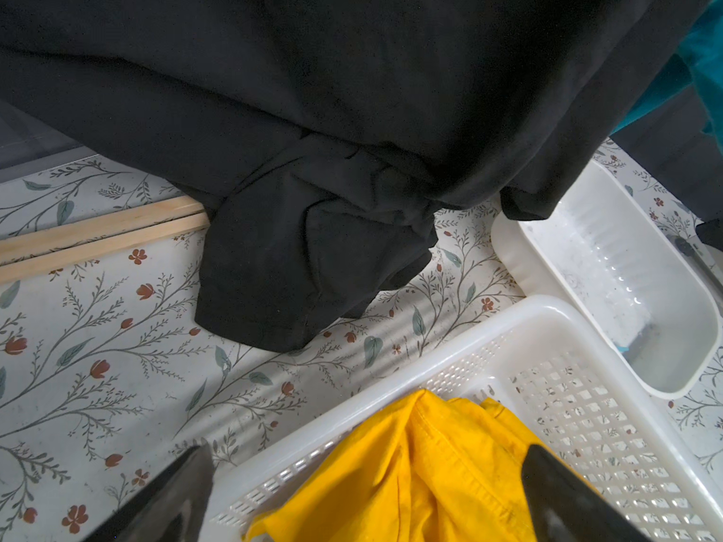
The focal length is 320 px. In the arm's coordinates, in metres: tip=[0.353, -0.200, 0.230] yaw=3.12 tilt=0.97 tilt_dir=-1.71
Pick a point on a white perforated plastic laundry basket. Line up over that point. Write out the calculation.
White perforated plastic laundry basket: pixel (532, 358)
Spot straight below the gripper: (331, 462)
Offset right in the picture ≈ 0.182 m
Offset up in the picture ≈ 0.077 m
Picture right, in the arm's axes = (cos(yaw), sin(yaw)) = (cos(3.12), sin(3.12)) = (-1.000, 0.022)
Picture up, in the arm's axes = (-sin(yaw), cos(yaw)) = (-0.022, -1.000)
Move = offset right · picture right + offset up · picture up = 0.182 · (-1.000, 0.022) + 0.077 · (-0.022, -1.000) = (-0.184, -0.073) m
Target = tip + move = (0.353, -0.200) + (-0.184, -0.073) = (0.169, -0.273) m
Length of the move = √((-0.184)² + (-0.073)²) = 0.198 m
Lined up before moving (within 0.02 m)? 0.198 ≥ 0.02, so no
